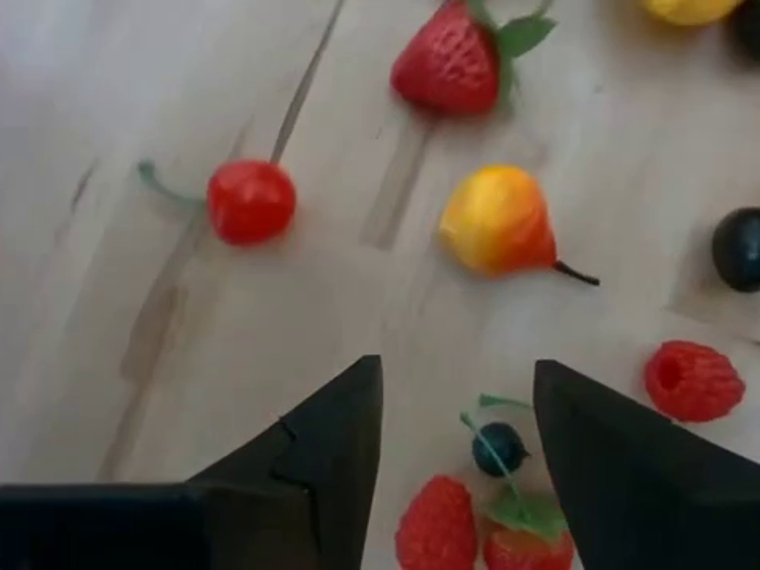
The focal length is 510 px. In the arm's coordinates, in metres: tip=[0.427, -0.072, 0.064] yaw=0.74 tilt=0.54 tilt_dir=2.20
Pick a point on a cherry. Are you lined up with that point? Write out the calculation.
Cherry: at (252, 200)
Spot straight below the gripper: (439, 381)
Offset right in the image ~ -0.052 m
Offset up in the image ~ 0.049 m
Image right, in the arm's axes = (cos(yaw), sin(yaw)) = (cos(0.74), sin(0.74)) = (0.738, 0.674)
Image up, in the arm's axes = (-sin(yaw), cos(yaw)) = (-0.674, 0.738)
Move = offset right * image right + offset up * image up = -0.052 * (0.738, 0.674) + 0.049 * (-0.674, 0.738) = (-0.071, 0.001) m
Target = tip + move = (0.427, -0.072) + (-0.071, 0.001) = (0.356, -0.071) m
Distance to move = sqrt((-0.071)**2 + 0.001**2) = 0.071 m
Lined up (within 0.02 m)? 0.071 >= 0.02, so no
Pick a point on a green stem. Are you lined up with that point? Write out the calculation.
Green stem: at (490, 447)
Spot straight below the gripper: (439, 381)
Offset right in the image ~ 0.014 m
Offset up in the image ~ -0.018 m
Image right, in the arm's axes = (cos(yaw), sin(yaw)) = (cos(0.74), sin(0.74)) = (0.738, 0.674)
Image up, in the arm's axes = (-sin(yaw), cos(yaw)) = (-0.674, 0.738)
Move = offset right * image right + offset up * image up = 0.014 * (0.738, 0.674) + (-0.018) * (-0.674, 0.738) = (0.022, -0.004) m
Target = tip + move = (0.427, -0.072) + (0.022, -0.004) = (0.449, -0.076) m
Distance to move = sqrt(0.022**2 + (-0.004)**2) = 0.022 m
Lined up (within 0.02 m)? 0.022 >= 0.02, so no
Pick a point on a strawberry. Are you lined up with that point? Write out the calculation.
Strawberry: at (450, 67)
Spot straight below the gripper: (439, 381)
Offset right in the image ~ 0.003 m
Offset up in the image ~ 0.084 m
Image right, in the arm's axes = (cos(yaw), sin(yaw)) = (cos(0.74), sin(0.74)) = (0.738, 0.674)
Image up, in the arm's axes = (-sin(yaw), cos(yaw)) = (-0.674, 0.738)
Move = offset right * image right + offset up * image up = 0.003 * (0.738, 0.674) + 0.084 * (-0.674, 0.738) = (-0.054, 0.064) m
Target = tip + move = (0.427, -0.072) + (-0.054, 0.064) = (0.373, -0.008) m
Distance to move = sqrt((-0.054)**2 + 0.064**2) = 0.084 m
Lined up (within 0.02 m)? 0.084 >= 0.02, so no
